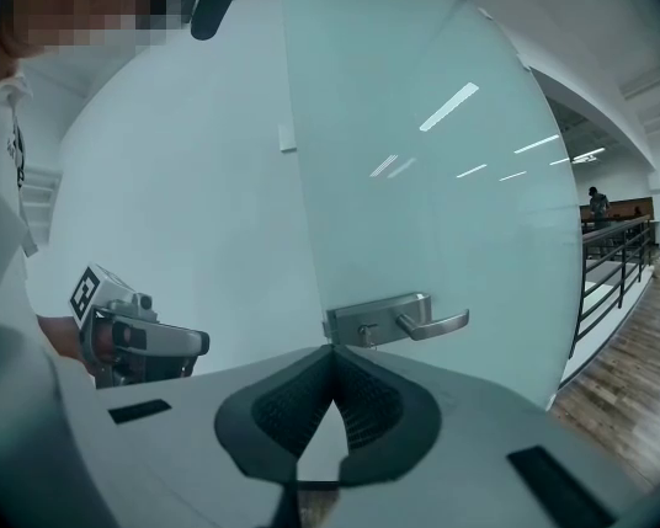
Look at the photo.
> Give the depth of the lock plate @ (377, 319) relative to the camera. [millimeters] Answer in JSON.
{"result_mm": 290}
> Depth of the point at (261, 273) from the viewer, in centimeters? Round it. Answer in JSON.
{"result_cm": 32}
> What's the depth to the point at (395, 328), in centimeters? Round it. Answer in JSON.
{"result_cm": 29}
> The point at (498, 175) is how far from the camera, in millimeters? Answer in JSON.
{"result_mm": 290}
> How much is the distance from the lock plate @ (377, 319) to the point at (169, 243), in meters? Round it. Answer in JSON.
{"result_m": 0.42}
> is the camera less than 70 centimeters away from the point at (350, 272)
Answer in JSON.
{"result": true}
